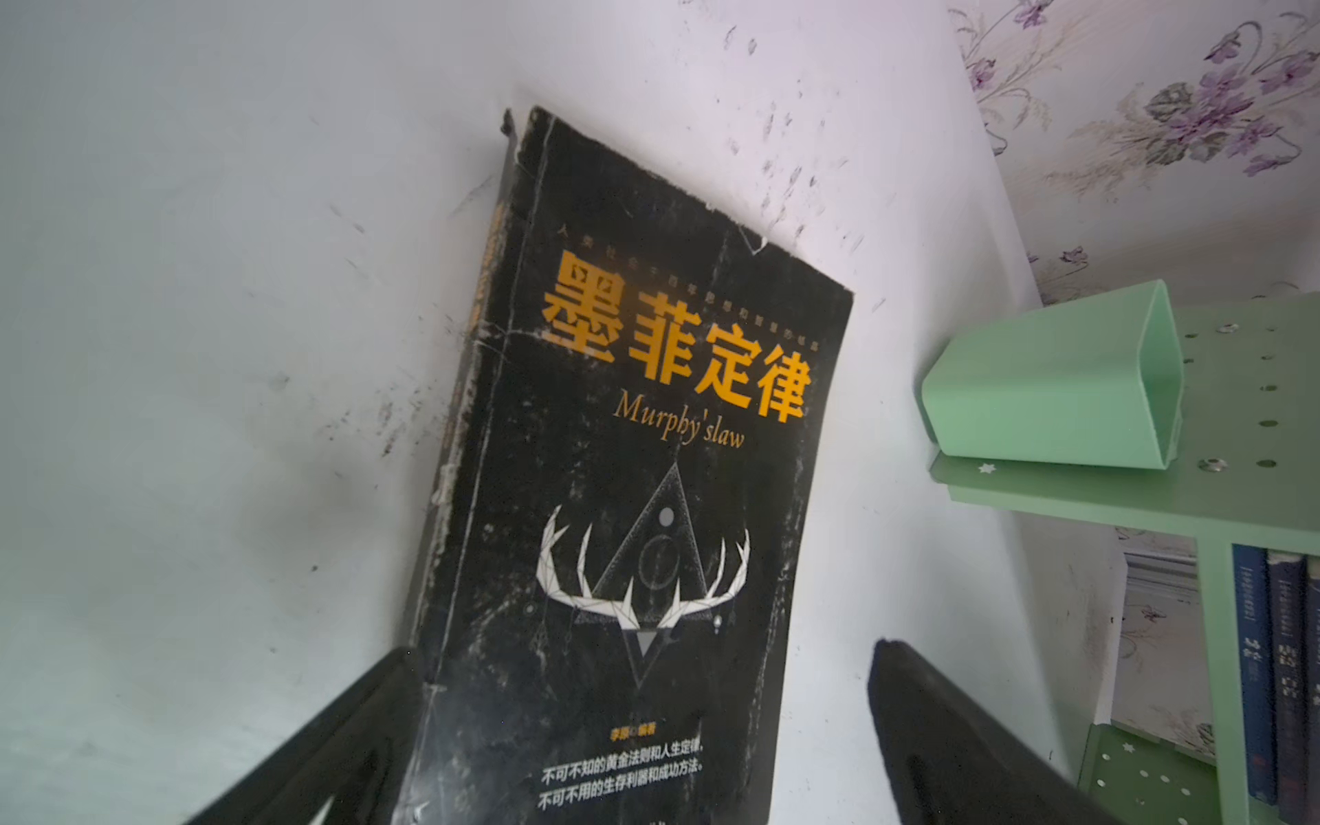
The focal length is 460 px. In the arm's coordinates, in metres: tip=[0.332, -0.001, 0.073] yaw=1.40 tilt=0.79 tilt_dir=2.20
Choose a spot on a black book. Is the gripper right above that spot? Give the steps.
Black book: pixel (602, 599)
Where the gripper would land: (547, 605)
Offset right in the image ≈ 0.019 m
Offset up in the image ≈ -0.002 m
Image right, in the arm's axes = (cos(yaw), sin(yaw)) = (cos(1.40), sin(1.40)) = (0.170, 0.985)
Image up, in the arm's axes = (-sin(yaw), cos(yaw)) = (-0.985, 0.170)
Move = offset right × image right + offset up × image up = 0.019 × (0.170, 0.985) + (-0.002) × (-0.985, 0.170) = (0.005, 0.018) m
New position = tip + move = (0.332, -0.001) + (0.005, 0.018) = (0.337, 0.017) m
Length of the move = √(0.005² + 0.018²) = 0.019 m
Lined up (within 0.02 m)? 0.019 < 0.02, so yes
